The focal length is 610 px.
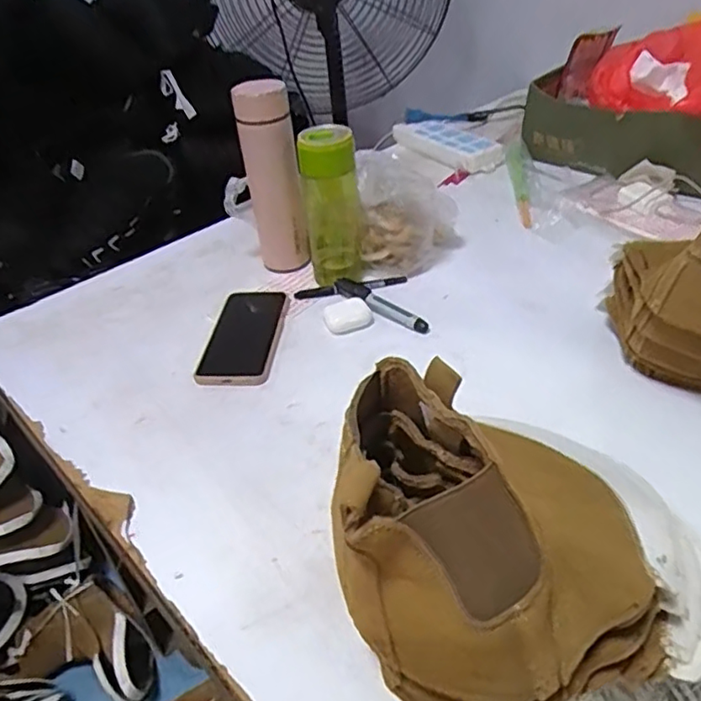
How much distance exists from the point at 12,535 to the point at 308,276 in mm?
836

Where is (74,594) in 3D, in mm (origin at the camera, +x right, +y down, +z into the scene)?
(-542, 480, 1198)

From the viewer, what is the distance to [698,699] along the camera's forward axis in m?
0.21

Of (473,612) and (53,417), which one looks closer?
(473,612)

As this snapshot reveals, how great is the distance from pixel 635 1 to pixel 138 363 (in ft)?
5.21

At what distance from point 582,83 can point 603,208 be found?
0.36 metres

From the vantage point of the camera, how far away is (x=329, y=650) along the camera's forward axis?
1.356 feet

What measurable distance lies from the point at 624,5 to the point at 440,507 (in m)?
1.74

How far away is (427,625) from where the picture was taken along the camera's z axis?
29.3 cm

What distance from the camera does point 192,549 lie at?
493 mm

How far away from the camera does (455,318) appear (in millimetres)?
714

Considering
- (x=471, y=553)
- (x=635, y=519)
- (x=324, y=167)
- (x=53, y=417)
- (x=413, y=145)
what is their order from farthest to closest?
(x=413, y=145)
(x=324, y=167)
(x=53, y=417)
(x=635, y=519)
(x=471, y=553)

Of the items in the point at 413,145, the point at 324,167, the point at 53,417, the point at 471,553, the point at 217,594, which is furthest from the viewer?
the point at 413,145

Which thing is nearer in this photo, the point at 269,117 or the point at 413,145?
the point at 269,117

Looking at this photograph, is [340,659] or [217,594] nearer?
[340,659]

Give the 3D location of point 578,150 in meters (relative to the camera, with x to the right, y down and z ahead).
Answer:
(0.375, -0.329, 1.001)

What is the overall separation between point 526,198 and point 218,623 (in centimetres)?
75.8

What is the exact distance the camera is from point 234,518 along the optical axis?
20.29 inches

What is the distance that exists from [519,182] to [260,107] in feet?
1.53

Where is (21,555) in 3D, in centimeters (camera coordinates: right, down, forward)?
(-64.6, 40.2, 119.7)

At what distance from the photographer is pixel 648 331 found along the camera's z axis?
0.56 meters

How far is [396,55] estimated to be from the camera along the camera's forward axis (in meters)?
1.45

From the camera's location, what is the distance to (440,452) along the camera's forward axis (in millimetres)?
309
